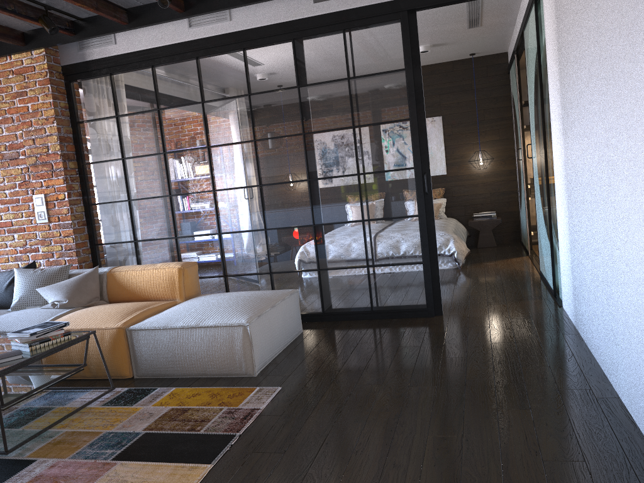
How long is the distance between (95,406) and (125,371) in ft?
1.57

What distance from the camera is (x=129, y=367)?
12.1 feet

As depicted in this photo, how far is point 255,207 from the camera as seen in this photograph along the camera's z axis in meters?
4.73

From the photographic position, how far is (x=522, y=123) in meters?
7.05

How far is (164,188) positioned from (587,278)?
3.47m

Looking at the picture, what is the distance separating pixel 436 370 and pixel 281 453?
46.7 inches

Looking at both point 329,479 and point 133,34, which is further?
point 133,34

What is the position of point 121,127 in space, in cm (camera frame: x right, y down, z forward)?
(-179, -104, 497)

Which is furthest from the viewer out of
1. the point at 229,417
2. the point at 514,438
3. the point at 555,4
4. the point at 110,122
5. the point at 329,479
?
the point at 110,122

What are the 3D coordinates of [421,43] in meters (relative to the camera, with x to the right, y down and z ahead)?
(1.22, -2.48, 6.84)

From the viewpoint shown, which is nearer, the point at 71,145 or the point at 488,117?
the point at 71,145

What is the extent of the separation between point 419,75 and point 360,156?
0.76 meters

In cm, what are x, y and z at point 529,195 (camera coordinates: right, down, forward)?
(284, -67, 761)

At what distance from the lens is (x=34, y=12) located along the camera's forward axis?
14.0ft

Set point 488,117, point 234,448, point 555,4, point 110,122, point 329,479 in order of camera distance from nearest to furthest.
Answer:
point 329,479 → point 234,448 → point 555,4 → point 110,122 → point 488,117

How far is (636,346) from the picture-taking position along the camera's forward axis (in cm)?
225

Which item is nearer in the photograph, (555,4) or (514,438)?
(514,438)

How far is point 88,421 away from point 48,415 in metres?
0.33

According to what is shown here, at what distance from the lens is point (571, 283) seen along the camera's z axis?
3.78 meters

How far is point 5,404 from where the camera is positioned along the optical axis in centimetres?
280

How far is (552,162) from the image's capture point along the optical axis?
14.5 ft

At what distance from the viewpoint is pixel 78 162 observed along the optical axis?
5.12 m

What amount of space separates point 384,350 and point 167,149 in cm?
261
